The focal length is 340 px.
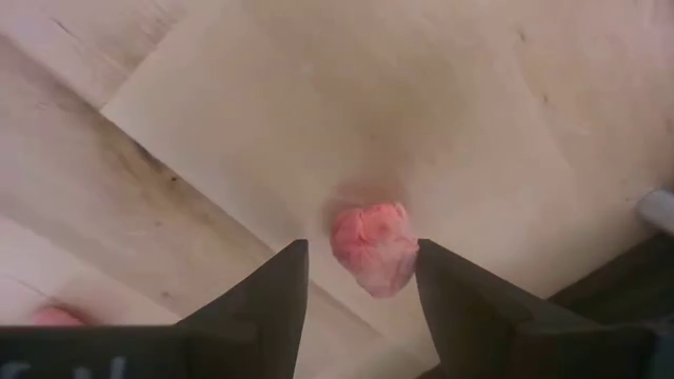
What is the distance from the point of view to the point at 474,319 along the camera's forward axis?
0.235ft

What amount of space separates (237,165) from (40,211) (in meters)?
0.066

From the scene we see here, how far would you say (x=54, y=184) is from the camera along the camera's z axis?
0.350ft

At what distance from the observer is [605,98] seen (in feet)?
0.379

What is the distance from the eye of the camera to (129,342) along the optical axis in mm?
35

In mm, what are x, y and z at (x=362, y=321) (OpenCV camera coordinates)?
(13, 59, 154)

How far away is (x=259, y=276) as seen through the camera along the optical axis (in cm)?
7.8

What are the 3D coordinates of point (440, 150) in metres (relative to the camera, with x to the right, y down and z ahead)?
(0.036, -0.014, 0.118)

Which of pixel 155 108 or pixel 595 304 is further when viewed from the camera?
pixel 595 304

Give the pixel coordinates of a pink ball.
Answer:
(375,252)

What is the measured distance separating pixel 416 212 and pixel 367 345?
75mm

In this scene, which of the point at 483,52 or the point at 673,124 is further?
the point at 673,124

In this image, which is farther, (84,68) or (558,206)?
(558,206)

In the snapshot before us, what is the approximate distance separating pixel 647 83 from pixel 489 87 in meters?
0.057

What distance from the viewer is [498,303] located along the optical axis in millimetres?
66

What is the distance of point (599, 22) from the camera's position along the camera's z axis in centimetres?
10.3

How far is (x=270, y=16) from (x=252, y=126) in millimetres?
32

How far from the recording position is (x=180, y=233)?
0.396 ft
